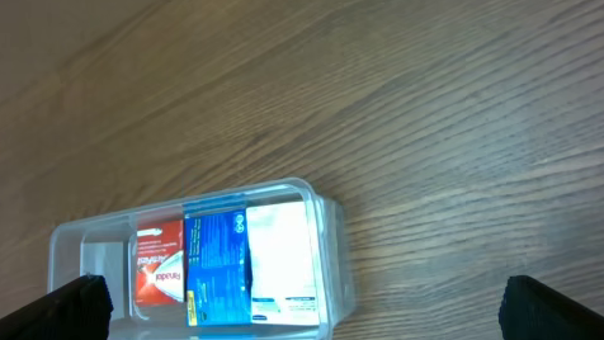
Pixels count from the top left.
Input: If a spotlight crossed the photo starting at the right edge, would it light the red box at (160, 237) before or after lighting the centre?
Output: After
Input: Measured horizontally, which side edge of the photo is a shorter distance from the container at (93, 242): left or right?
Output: Left
